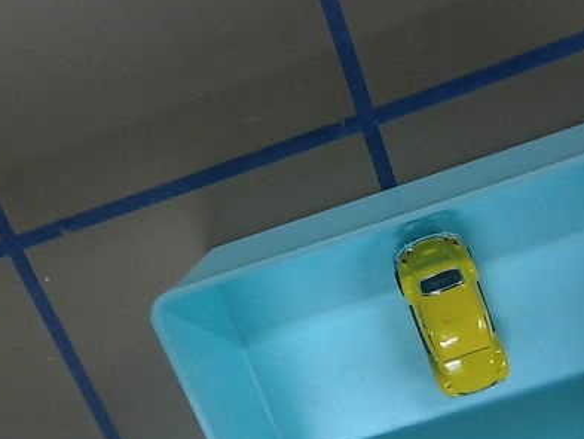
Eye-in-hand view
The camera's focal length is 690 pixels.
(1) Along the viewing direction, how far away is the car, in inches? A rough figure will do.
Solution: 16 inches
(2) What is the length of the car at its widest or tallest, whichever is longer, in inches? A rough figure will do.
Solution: 4 inches
